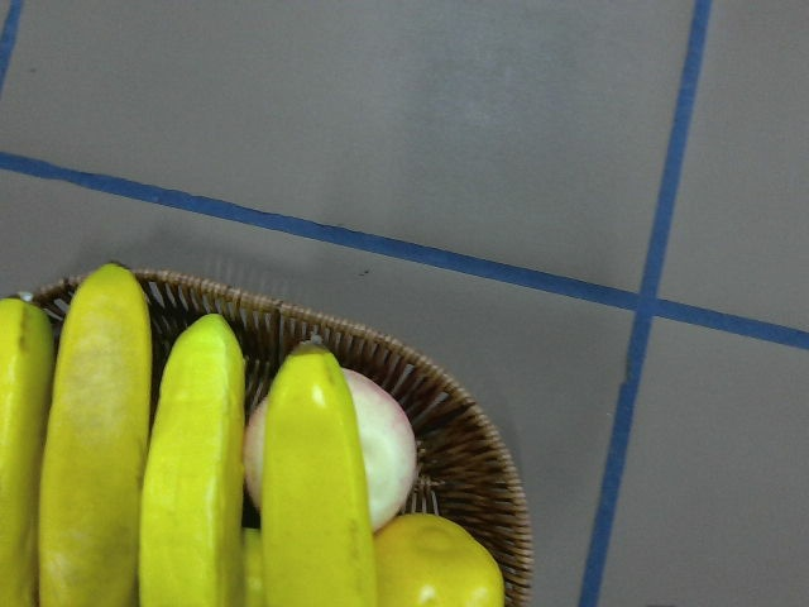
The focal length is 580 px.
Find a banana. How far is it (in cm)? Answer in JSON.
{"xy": [316, 519], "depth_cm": 21.6}
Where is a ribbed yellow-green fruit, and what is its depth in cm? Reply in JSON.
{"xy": [94, 460], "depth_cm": 23.4}
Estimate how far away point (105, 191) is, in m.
0.34
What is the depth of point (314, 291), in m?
0.34
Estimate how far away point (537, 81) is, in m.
0.34
